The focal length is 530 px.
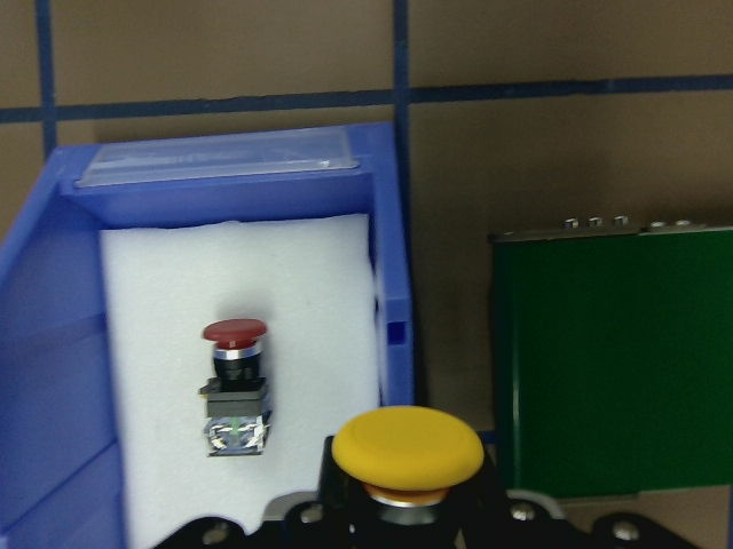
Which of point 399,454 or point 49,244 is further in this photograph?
point 49,244

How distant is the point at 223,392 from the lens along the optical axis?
1.037 ft

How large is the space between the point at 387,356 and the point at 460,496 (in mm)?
107

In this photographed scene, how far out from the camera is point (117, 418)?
0.345 meters

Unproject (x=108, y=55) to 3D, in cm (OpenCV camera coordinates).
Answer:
(-17.5, -14.8, 35.4)

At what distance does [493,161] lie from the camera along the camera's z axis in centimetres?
36.3

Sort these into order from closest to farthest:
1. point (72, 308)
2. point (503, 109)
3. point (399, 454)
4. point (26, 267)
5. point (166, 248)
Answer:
point (399, 454) → point (26, 267) → point (72, 308) → point (166, 248) → point (503, 109)

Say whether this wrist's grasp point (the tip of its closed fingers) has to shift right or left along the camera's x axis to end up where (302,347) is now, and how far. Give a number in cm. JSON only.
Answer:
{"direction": "left", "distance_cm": 5.6}

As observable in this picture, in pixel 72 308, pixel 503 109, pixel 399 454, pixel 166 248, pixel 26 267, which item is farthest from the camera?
pixel 503 109

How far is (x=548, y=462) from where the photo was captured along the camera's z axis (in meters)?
0.311

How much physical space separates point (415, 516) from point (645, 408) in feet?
0.772

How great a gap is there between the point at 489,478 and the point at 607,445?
214 millimetres

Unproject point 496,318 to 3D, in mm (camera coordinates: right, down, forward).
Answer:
(75, 25, 314)

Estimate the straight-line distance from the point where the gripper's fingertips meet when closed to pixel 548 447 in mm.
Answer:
181

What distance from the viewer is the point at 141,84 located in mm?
356

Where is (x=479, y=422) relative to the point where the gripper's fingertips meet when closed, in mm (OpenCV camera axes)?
(66, 47, 219)

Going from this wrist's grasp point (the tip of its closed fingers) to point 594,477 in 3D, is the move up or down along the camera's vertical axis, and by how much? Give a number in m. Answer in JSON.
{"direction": "down", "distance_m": 0.061}

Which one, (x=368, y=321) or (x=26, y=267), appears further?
(x=368, y=321)

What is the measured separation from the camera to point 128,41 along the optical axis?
0.353 meters

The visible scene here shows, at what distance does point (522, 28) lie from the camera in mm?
355

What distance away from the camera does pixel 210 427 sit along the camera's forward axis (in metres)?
0.319

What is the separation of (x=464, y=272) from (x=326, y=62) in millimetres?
171

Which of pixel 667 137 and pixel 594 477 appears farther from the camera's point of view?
pixel 667 137

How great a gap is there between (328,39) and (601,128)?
0.195 meters

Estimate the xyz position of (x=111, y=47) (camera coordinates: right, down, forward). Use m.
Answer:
(-0.172, -0.153, 0.354)

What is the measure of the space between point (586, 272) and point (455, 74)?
0.523 ft

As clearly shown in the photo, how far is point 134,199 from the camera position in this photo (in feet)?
1.016
